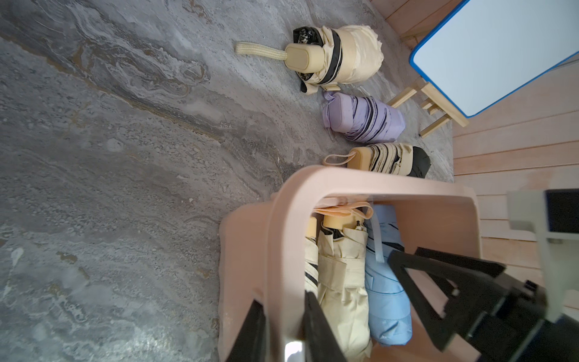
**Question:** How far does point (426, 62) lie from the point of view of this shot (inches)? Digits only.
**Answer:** 11.9

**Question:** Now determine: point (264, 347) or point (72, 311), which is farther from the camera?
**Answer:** point (72, 311)

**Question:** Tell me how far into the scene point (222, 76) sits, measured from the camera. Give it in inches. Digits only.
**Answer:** 8.5

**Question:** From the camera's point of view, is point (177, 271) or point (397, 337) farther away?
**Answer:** point (397, 337)

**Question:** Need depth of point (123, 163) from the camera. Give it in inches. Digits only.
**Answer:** 6.4

